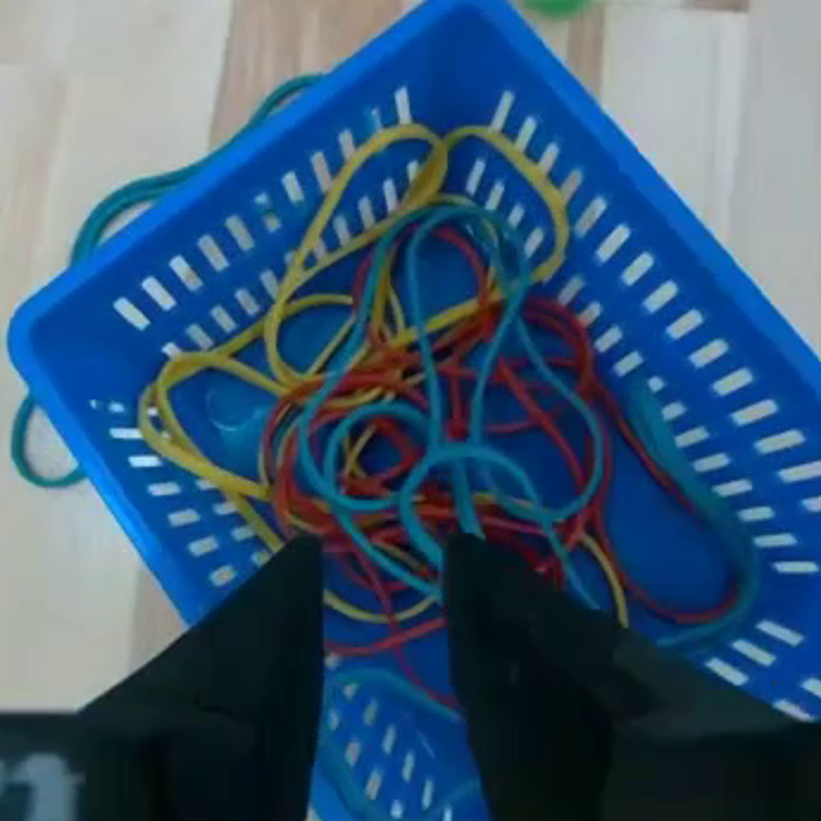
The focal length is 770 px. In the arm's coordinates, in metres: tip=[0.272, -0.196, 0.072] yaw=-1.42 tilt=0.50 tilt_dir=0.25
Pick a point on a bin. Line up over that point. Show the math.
Bin: pixel (151, 322)
Going straight down, the gripper lands at: (381, 563)
Gap right in the image ≈ -0.050 m
Gap up in the image ≈ 0.052 m
Image right, in the arm's axes = (cos(yaw), sin(yaw)) = (cos(-1.42), sin(-1.42)) = (0.150, -0.989)
Image up, in the arm's axes = (-sin(yaw), cos(yaw)) = (0.989, 0.150)
Move = gap right × image right + gap up × image up = -0.050 × (0.150, -0.989) + 0.052 × (0.989, 0.150) = (0.044, 0.057) m
Target = tip + move = (0.272, -0.196) + (0.044, 0.057) = (0.316, -0.139) m
Distance to move = √(0.044² + 0.057²) = 0.072 m
Lined up to begin with (within 0.02 m)? 0.072 ≥ 0.02, so no
